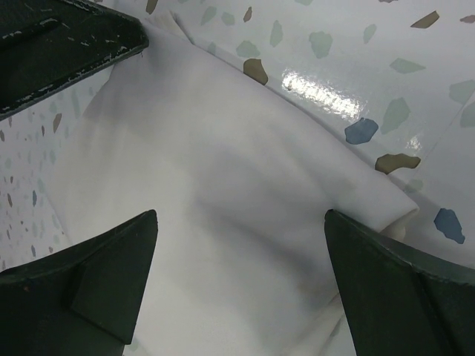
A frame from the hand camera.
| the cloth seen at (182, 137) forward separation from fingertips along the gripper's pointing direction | 0.07 m |
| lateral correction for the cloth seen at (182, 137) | left |
